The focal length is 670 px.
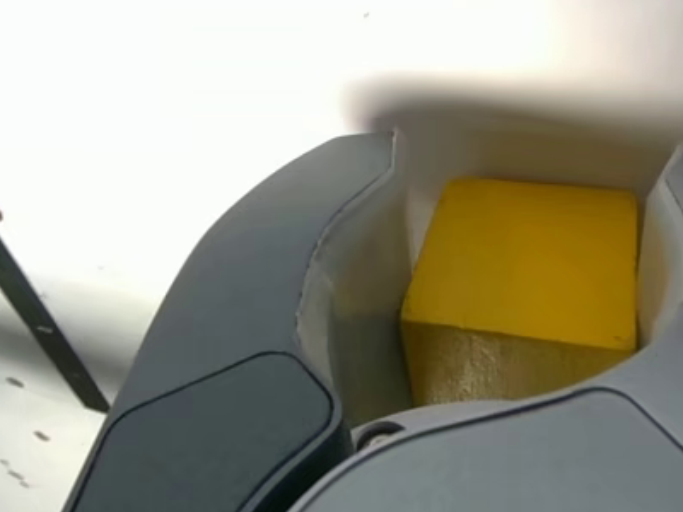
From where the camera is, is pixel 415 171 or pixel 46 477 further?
pixel 46 477

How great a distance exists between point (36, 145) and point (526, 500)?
178 millimetres

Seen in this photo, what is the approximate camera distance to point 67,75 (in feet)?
0.543

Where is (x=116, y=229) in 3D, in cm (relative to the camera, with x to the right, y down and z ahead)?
(-6.8, -0.8, 21.0)

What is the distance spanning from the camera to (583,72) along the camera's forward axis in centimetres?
11.2

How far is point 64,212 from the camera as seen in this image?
0.214m

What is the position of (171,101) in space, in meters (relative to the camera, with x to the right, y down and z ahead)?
(-0.040, -0.037, 0.159)

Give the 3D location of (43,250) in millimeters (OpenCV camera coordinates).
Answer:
(-101, -3, 237)

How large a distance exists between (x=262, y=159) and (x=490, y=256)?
6.8cm

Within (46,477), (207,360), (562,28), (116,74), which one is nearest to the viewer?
(207,360)

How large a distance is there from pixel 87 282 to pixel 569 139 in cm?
18.0

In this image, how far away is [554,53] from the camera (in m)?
0.112

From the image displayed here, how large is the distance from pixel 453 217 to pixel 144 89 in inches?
3.21

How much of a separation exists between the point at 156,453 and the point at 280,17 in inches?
3.48

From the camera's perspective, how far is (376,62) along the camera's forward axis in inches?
5.04

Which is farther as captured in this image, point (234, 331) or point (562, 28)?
point (562, 28)

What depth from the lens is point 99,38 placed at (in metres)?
0.152

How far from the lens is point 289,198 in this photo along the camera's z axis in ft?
0.325

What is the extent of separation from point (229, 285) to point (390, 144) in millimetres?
39

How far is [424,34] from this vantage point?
11.9 centimetres

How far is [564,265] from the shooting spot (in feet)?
0.367

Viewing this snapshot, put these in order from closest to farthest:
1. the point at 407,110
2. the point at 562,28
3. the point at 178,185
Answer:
1. the point at 562,28
2. the point at 407,110
3. the point at 178,185

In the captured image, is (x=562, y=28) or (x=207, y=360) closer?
(x=207, y=360)
